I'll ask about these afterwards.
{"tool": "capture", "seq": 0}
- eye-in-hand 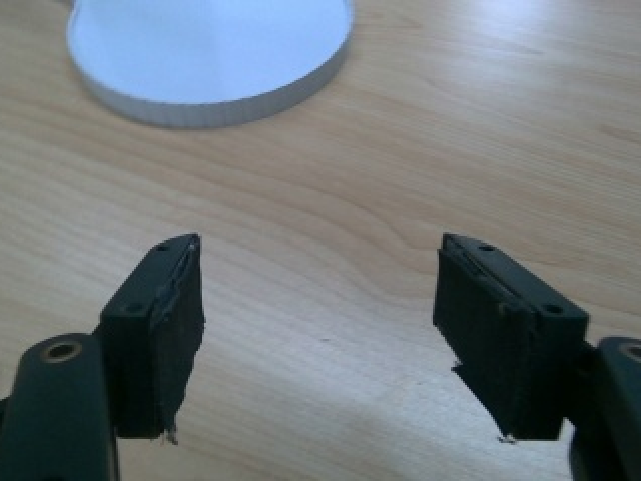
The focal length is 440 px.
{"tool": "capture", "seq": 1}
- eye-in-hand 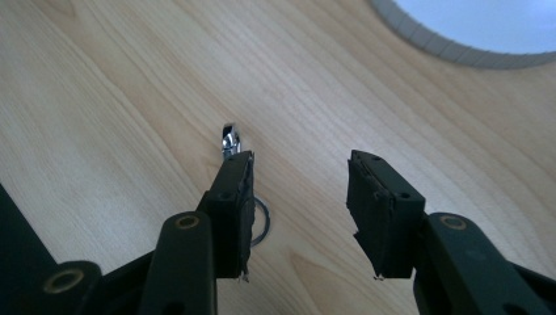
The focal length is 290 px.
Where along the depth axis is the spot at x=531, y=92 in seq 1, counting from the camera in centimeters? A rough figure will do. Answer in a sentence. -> Seen from the camera, the spot at x=531, y=92 in seq 1 lies at a depth of 17 cm.
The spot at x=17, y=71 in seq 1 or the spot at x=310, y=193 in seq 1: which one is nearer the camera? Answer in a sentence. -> Comparing how far the spot at x=17, y=71 in seq 1 and the spot at x=310, y=193 in seq 1 are from the camera, the nearer is the spot at x=310, y=193 in seq 1.
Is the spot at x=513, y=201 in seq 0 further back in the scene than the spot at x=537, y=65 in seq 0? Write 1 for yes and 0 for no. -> 0
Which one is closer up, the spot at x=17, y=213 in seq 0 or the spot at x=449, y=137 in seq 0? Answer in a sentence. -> Depth-wise, of the spot at x=17, y=213 in seq 0 and the spot at x=449, y=137 in seq 0, the nearer is the spot at x=17, y=213 in seq 0.
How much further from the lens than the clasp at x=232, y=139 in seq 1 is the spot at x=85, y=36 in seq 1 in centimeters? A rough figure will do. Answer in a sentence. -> The depth offset of the spot at x=85, y=36 in seq 1 relative to the clasp at x=232, y=139 in seq 1 is 4 cm.
